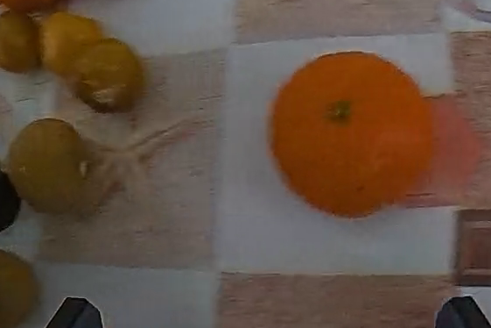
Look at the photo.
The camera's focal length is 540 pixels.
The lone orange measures 3.8cm across.
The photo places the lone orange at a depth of 11.4cm.
